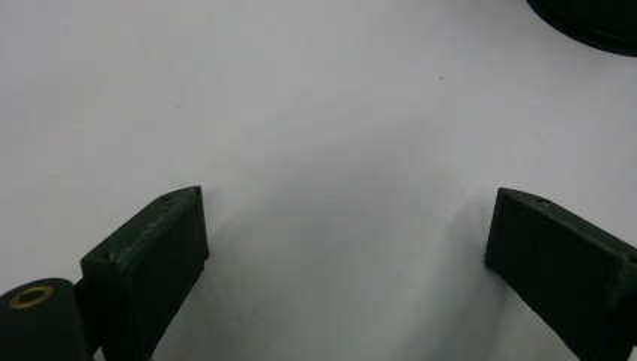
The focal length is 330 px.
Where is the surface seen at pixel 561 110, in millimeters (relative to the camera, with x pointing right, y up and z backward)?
(98, 28, -131)

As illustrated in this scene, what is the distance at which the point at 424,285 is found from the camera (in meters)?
0.102

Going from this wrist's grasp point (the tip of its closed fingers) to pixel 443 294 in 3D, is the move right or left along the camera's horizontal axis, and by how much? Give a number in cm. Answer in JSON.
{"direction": "right", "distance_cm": 2.9}

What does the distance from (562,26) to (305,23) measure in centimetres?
11.8

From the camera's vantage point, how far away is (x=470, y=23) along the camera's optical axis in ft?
0.505

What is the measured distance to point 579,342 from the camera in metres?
0.064

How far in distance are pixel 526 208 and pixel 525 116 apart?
71 mm

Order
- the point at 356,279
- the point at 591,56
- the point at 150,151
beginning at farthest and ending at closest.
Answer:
the point at 591,56
the point at 150,151
the point at 356,279

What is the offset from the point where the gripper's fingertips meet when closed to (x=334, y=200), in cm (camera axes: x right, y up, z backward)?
(-0.4, 0.0, -0.1)

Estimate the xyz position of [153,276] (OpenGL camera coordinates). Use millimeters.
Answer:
(-33, -19, -66)

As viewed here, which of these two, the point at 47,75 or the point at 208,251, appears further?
the point at 47,75

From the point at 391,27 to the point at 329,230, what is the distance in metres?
0.103

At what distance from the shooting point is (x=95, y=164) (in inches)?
4.76

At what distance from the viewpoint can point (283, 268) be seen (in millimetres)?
104

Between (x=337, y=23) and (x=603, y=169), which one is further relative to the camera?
(x=337, y=23)

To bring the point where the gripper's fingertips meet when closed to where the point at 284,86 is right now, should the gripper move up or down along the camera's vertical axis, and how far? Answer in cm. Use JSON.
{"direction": "up", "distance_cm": 4.7}

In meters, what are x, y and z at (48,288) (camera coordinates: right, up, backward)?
(-0.044, -0.018, -0.053)

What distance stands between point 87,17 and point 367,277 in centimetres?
17.7

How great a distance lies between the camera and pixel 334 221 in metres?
0.111

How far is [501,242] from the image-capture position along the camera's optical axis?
86 millimetres

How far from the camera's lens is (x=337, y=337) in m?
0.096

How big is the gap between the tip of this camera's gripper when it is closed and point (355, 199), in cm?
0.4

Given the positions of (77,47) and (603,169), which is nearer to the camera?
(603,169)

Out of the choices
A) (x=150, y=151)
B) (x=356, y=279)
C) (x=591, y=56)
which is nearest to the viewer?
(x=356, y=279)

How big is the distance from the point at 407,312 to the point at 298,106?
86 mm

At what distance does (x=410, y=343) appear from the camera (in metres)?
0.095

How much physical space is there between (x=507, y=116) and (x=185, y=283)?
130 mm
